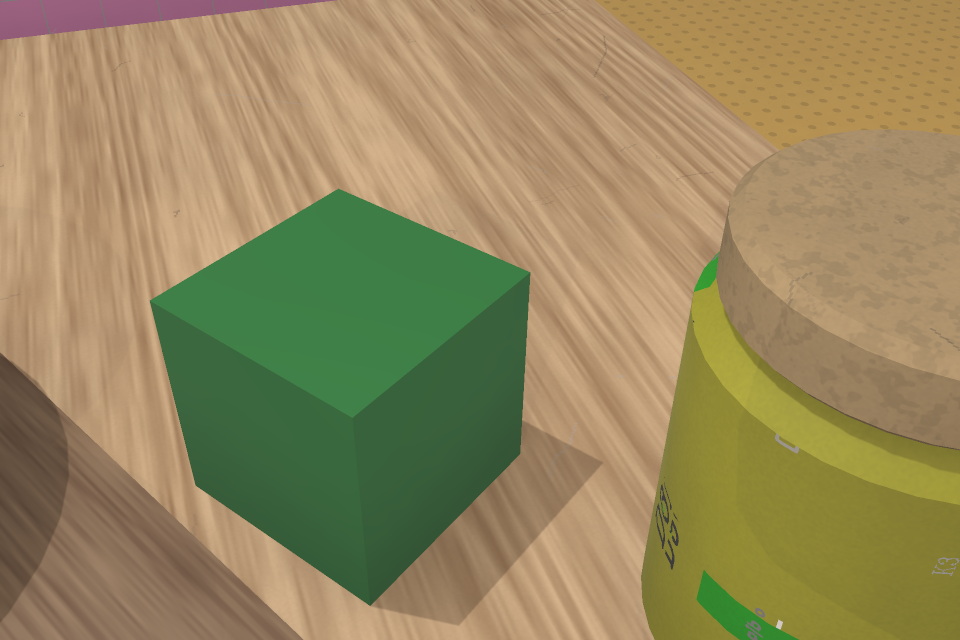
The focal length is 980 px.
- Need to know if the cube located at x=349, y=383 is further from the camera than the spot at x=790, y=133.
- no
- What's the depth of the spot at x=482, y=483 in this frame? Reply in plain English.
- Maybe 22.5 cm.
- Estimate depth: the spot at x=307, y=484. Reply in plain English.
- Estimated at 19.2 cm.
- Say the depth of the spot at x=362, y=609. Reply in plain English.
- Maybe 20.2 cm.
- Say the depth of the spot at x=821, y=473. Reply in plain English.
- Close to 13.4 cm.
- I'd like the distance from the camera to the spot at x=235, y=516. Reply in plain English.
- It's roughly 22.1 cm from the lens.
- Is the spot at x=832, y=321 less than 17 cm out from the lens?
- yes
